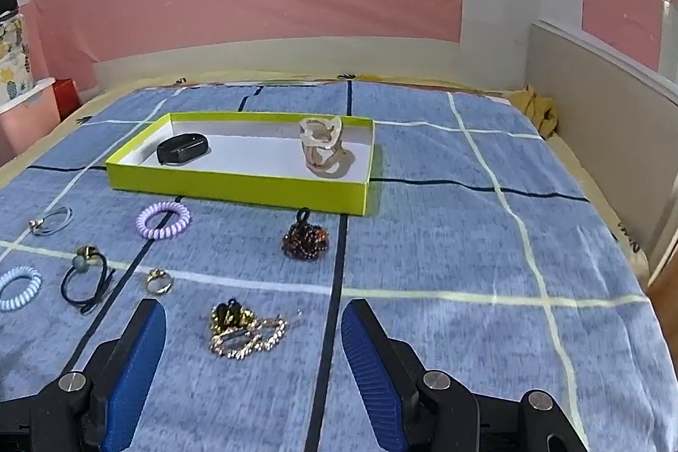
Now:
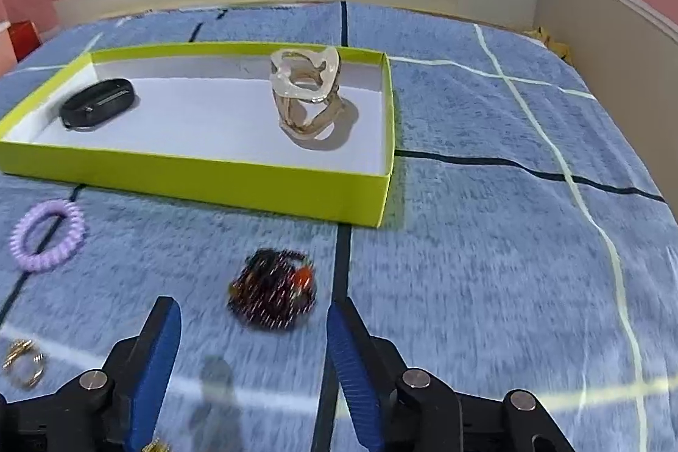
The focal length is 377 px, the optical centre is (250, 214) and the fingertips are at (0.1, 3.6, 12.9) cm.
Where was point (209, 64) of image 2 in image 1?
[256, 127]
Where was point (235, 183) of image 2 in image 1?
[282, 193]
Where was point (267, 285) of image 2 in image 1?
[302, 234]
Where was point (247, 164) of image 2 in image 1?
[289, 178]
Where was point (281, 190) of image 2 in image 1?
[308, 197]
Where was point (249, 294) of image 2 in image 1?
[293, 241]
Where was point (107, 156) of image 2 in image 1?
[205, 176]
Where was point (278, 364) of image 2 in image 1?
[309, 274]
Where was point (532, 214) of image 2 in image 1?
[462, 208]
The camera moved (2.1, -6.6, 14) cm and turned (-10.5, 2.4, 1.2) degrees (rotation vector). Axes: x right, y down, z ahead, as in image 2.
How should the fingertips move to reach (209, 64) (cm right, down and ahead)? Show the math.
In image 1: (256, 127)
Lens distortion: too large to triangulate
Depth by eye ≈ 30.3 cm
Right of the camera ≈ -3.6 cm
Down from the camera ≈ -12.8 cm
From the fingertips = (right, down, depth) - fingertips = (-3.6, -12.8, 30.3) - (0.1, 3.6, 12.9) = (-3.7, -16.4, 17.4) cm
Between the fingers? no
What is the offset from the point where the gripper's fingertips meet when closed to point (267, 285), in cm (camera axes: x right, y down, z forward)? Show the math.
In image 1: (302, 234)
Lens distortion: small
With the camera's turn undone = (302, 234) rotated by (10.5, -2.4, -1.2) degrees = (286, 164)
Shift in y = 164 - 285 = -121 px
Pixels from centre = 164 - 214 = -50 px
Depth = (focal length * move down - pixels from centre * move ahead) / shift = (377 * (-6.6) - (-50) * 14) / (-121) = (-2488.2 - (-700)) / (-121) = -1788.2 / (-121) = 14.8 cm
Right of the camera = (x - centre x) * depth / focal length = (267 - 250) * 14.8 / 377 = 0.7 cm
Down from the camera = (y - centre y) * depth / focal length = (285 - 214) * 14.8 / 377 = 2.8 cm
From the fingertips = (right, down, depth) - fingertips = (0.7, 2.8, 14.8) - (0.1, 3.6, 12.9) = (0.6, -0.8, 1.9) cm
Between the fingers? no
